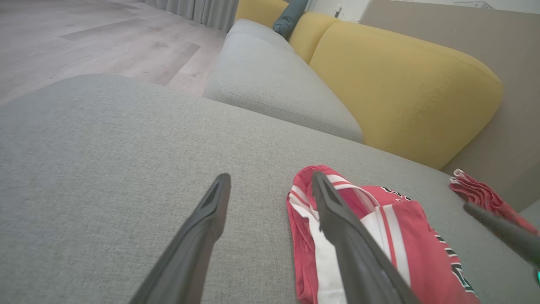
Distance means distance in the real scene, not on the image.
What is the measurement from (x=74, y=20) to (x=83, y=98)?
1.972 meters

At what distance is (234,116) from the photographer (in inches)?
15.50

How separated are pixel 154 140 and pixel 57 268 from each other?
0.159 meters

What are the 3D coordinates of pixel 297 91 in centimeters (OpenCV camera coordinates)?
(9.6, -24.2, 70.9)

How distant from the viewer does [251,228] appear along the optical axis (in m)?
0.211

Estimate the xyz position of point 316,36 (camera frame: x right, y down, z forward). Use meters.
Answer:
(0.355, -0.955, 1.559)

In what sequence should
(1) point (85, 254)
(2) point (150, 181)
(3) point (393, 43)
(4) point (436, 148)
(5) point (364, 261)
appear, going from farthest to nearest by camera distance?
(3) point (393, 43) → (4) point (436, 148) → (2) point (150, 181) → (1) point (85, 254) → (5) point (364, 261)

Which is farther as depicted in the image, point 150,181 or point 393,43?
point 393,43

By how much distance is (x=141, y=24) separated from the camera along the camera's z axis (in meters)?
1.993

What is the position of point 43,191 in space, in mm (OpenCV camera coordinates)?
(-197, 26, 169)

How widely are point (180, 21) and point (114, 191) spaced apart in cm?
332.6

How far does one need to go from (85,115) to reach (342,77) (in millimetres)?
1069

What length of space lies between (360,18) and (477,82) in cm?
139.2

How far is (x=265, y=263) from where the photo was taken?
19.0 cm

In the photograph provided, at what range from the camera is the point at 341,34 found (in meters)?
1.188

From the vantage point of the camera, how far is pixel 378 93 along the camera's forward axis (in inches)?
30.76

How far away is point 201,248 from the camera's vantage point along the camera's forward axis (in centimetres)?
6.9

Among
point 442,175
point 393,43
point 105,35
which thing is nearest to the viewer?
point 442,175

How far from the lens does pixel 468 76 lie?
0.562 meters

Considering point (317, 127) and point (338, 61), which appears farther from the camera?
point (338, 61)

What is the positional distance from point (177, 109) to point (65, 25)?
6.106 ft

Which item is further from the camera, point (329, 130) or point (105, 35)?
point (105, 35)

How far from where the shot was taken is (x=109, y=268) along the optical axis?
148mm
